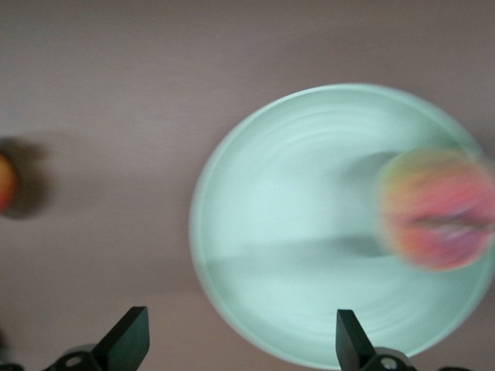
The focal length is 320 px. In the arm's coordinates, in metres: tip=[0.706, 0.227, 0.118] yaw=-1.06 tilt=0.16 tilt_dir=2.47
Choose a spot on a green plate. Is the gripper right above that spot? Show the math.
Green plate: at (287, 249)
Going straight down, the gripper lands at: (273, 244)
Gap right in the picture ≈ 0.012 m
Gap up in the picture ≈ -0.005 m
Picture right, in the arm's axes = (cos(yaw), sin(yaw)) = (cos(-1.06), sin(-1.06)) = (0.489, -0.872)
Picture up, in the arm's axes = (-sin(yaw), cos(yaw)) = (0.872, 0.489)
Move = gap right × picture right + gap up × picture up = 0.012 × (0.489, -0.872) + (-0.005) × (0.872, 0.489) = (0.002, -0.013) m
Goal = tip + move = (0.706, 0.227) + (0.002, -0.013) = (0.708, 0.214) m
Length of the move = √(0.002² + (-0.013)²) = 0.013 m
Lined up (within 0.02 m)? 0.013 < 0.02, so yes
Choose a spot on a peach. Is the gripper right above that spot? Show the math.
Peach: at (445, 198)
Going straight down, the gripper lands at: (273, 244)
Gap right in the picture ≈ 0.113 m
Gap up in the picture ≈ 0.052 m
Picture right, in the arm's axes = (cos(yaw), sin(yaw)) = (cos(-1.06), sin(-1.06)) = (0.489, -0.872)
Picture up, in the arm's axes = (-sin(yaw), cos(yaw)) = (0.872, 0.489)
Move = gap right × picture right + gap up × picture up = 0.113 × (0.489, -0.872) + 0.052 × (0.872, 0.489) = (0.101, -0.073) m
Goal = tip + move = (0.706, 0.227) + (0.101, -0.073) = (0.807, 0.154) m
Length of the move = √(0.101² + (-0.073)²) = 0.125 m
Lined up (within 0.02 m)? 0.125 ≥ 0.02, so no
